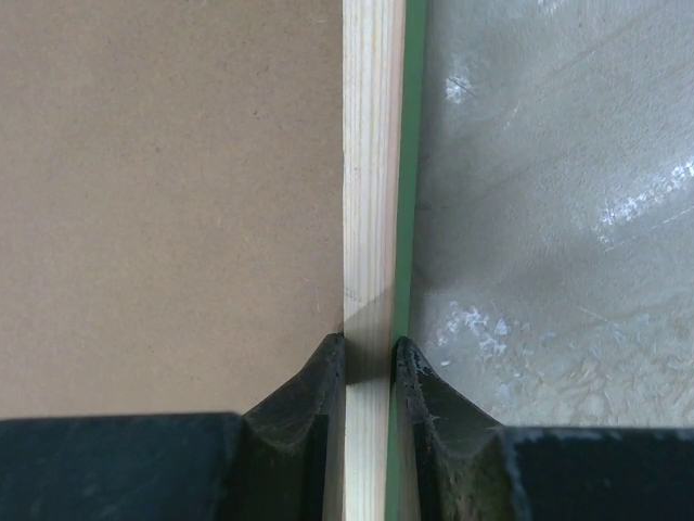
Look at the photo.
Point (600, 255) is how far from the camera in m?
0.144
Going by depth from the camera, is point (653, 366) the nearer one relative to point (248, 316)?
Yes.
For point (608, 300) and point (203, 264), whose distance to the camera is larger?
point (203, 264)
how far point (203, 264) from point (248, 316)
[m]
0.029
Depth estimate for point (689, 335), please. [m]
0.144
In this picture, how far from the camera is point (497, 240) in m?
0.153
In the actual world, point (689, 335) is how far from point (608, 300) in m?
0.028
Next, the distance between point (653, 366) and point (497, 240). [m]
0.069
